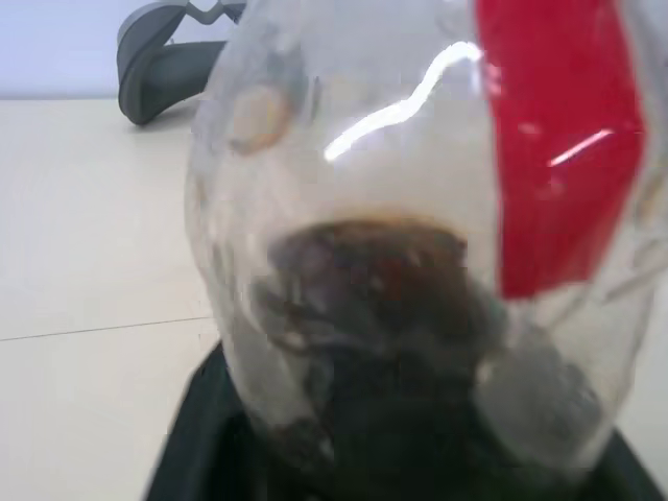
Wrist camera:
Tell me the distance from the viewpoint to the surface at (132, 135).
332 mm
Would you say the surface at (127, 104) sits under 500 mm away from the camera?
yes
Straight-line distance, the surface at (132, 135) to the surface at (127, 104)?
32 mm
